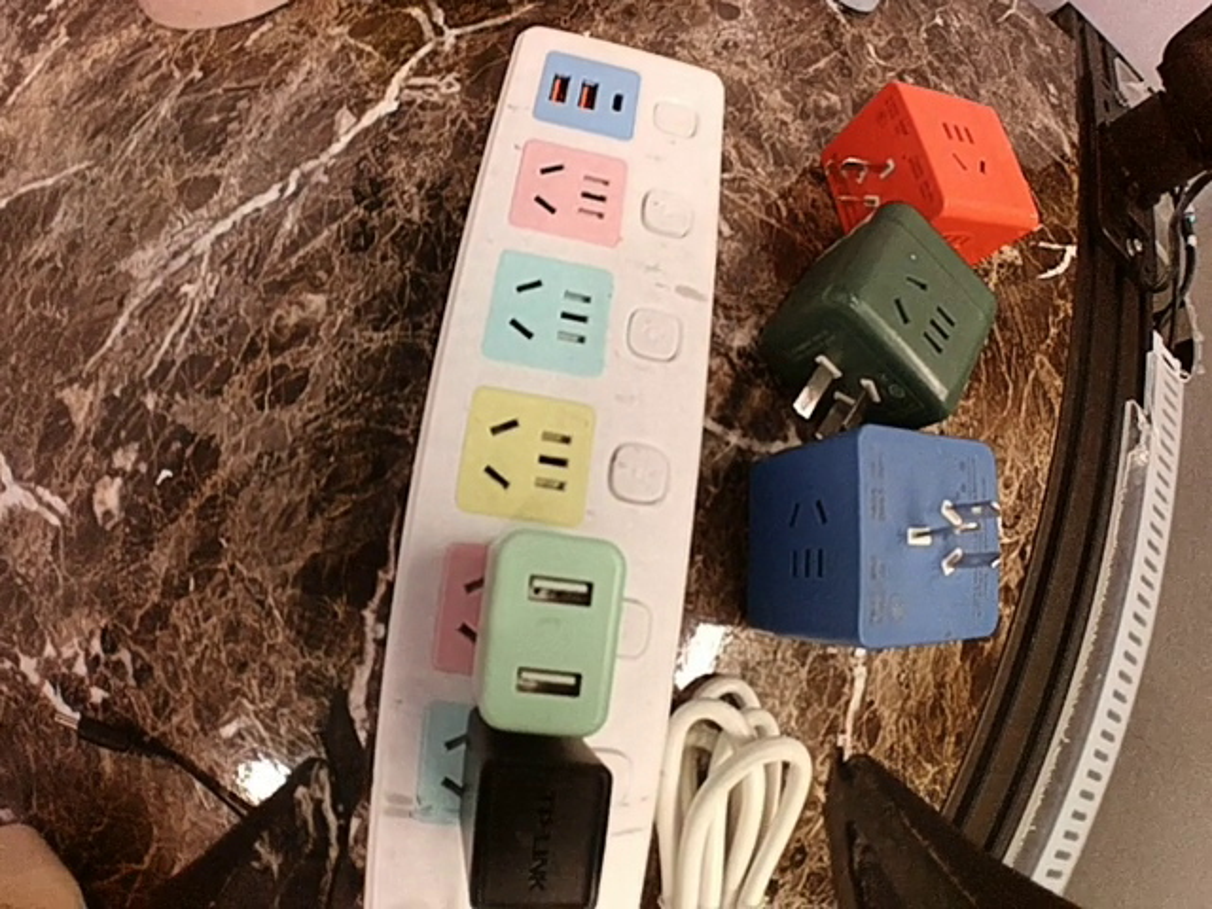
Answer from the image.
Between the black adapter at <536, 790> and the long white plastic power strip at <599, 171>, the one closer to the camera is the black adapter.
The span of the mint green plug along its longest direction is 39 millimetres.
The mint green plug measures 26 millimetres across.
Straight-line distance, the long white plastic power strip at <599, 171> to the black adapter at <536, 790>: 172 millimetres.
